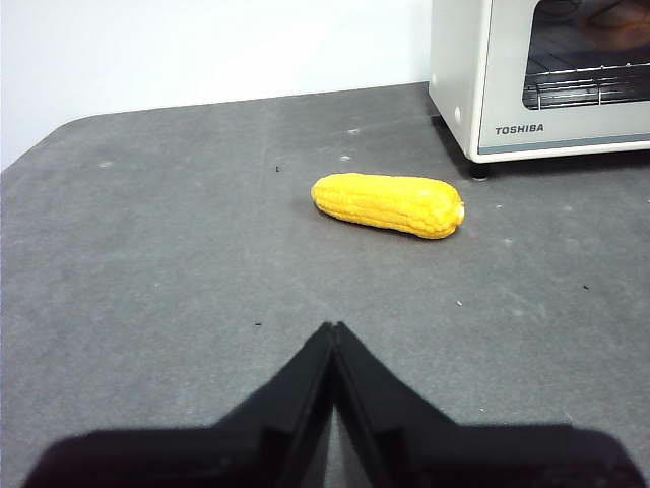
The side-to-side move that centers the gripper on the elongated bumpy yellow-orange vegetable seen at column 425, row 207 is 0.07 m right.
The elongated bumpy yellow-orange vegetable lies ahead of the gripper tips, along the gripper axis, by 0.23 m.
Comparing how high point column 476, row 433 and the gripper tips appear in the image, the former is lower.
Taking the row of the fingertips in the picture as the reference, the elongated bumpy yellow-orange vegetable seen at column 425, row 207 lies above it.
